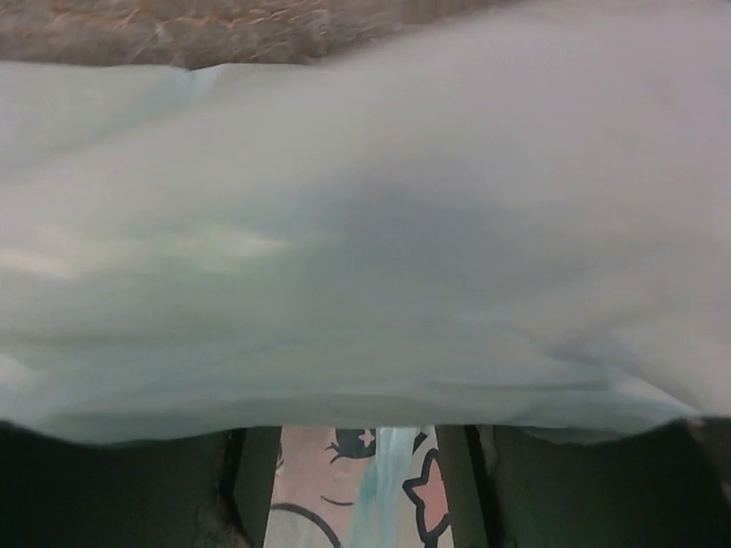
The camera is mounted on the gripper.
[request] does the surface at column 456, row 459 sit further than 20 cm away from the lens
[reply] No
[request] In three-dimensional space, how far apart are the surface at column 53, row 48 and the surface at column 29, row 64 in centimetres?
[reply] 1.1 cm
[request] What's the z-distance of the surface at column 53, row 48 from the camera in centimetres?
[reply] 16.6 cm
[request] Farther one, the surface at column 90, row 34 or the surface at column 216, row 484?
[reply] The surface at column 90, row 34
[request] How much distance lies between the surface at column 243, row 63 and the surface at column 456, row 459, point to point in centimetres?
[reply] 16.4 cm
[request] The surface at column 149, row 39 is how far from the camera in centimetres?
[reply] 17.0 cm
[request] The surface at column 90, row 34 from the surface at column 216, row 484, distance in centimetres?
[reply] 17.5 cm
